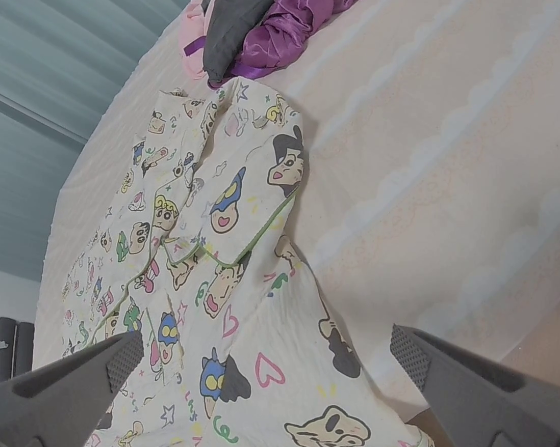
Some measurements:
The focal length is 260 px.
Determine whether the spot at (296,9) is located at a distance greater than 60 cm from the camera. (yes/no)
no
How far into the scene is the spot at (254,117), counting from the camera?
Looks like 0.259 m.
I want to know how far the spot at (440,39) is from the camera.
Its depth is about 0.161 m.
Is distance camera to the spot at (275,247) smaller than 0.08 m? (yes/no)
no
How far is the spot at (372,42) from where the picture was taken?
The camera is 0.205 m from the spot at (372,42).
